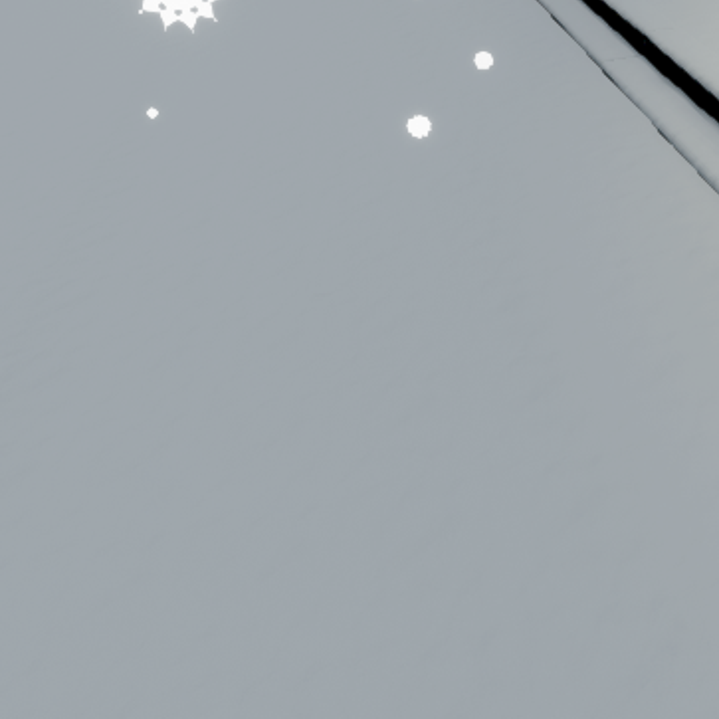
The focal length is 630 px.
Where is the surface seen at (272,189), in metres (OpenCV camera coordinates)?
(-0.62, -1.28, 4.71)

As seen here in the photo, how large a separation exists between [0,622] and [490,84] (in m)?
5.15

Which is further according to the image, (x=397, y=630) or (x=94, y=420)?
(x=94, y=420)

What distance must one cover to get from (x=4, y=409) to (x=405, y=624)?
2.38 m

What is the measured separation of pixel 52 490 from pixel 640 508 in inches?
103

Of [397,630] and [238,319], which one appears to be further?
[238,319]

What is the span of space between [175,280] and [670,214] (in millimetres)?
3198

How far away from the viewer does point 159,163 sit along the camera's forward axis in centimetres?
521

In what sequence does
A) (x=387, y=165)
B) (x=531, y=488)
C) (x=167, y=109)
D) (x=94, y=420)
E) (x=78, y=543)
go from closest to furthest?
(x=531, y=488), (x=78, y=543), (x=94, y=420), (x=387, y=165), (x=167, y=109)

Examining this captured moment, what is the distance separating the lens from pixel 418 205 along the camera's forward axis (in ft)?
14.2

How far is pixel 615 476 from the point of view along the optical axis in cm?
269

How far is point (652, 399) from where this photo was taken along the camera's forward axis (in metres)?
2.93

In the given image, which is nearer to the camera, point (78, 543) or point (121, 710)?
point (121, 710)

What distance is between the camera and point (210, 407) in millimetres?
3345

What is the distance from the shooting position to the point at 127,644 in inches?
102

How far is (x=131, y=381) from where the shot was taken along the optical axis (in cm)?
354

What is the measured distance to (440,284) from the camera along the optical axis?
373cm

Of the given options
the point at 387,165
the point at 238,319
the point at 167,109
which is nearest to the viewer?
the point at 238,319

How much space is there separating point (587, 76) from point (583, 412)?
3.91 metres

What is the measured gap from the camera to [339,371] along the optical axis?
3363 mm

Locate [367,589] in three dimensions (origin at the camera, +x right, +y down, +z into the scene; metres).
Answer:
(0.05, 0.88, 2.57)

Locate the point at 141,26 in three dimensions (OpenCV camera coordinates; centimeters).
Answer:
(-262, -408, 775)

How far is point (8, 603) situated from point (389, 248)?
8.50 feet
